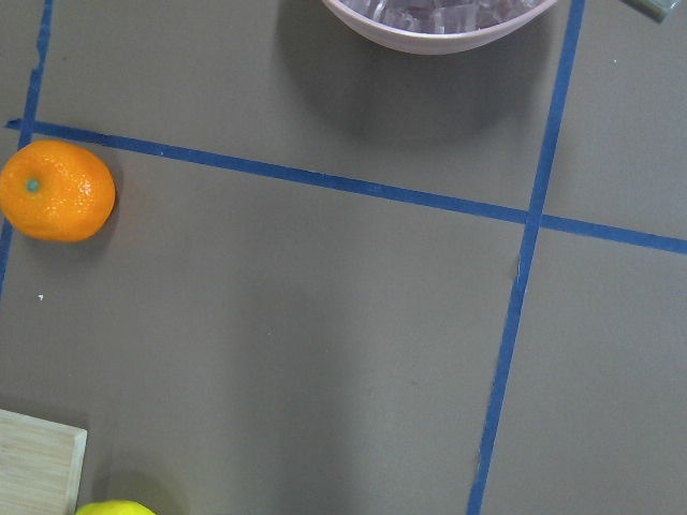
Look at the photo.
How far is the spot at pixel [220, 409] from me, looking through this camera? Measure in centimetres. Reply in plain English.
The spot at pixel [220, 409] sits 38.6 centimetres from the camera.
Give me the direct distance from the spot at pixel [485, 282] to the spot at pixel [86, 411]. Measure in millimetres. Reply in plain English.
The estimated distance from the spot at pixel [86, 411] to the spot at pixel [485, 282] is 328 millimetres.
